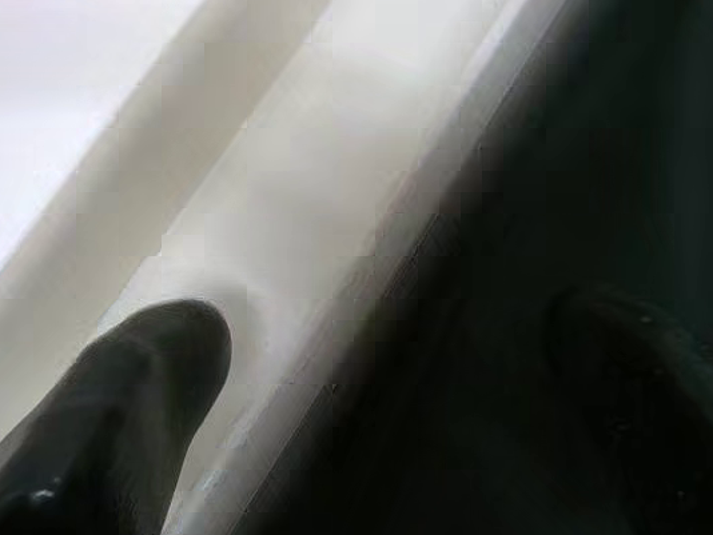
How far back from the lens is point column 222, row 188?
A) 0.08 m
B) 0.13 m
B
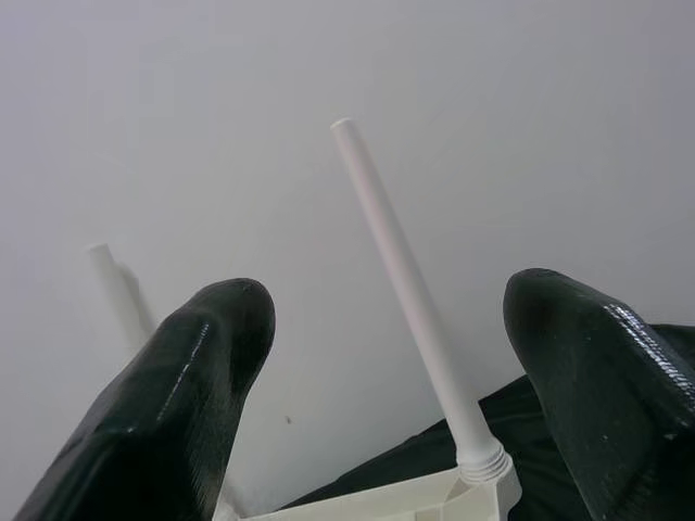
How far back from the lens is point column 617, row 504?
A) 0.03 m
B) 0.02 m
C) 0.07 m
C
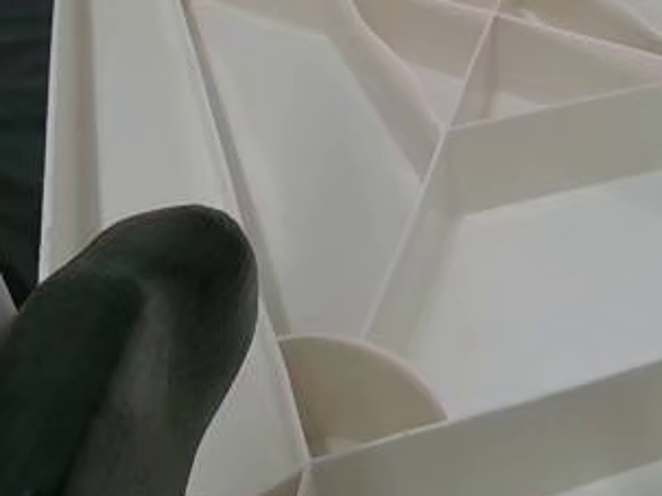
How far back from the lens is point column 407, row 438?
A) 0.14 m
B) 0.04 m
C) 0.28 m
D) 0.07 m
A
